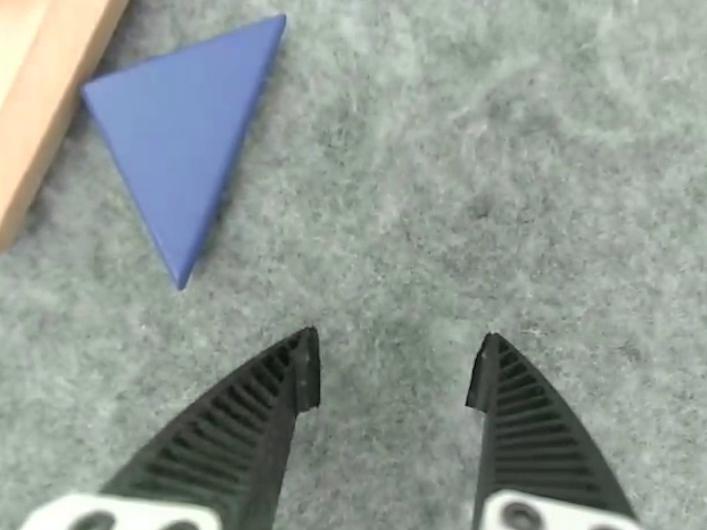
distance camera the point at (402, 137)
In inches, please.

5.3 inches

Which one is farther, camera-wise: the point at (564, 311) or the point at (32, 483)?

the point at (564, 311)

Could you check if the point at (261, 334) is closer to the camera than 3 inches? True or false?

false

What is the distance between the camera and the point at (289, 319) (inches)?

5.1 inches

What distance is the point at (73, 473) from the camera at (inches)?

4.7 inches

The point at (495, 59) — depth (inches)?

5.5 inches

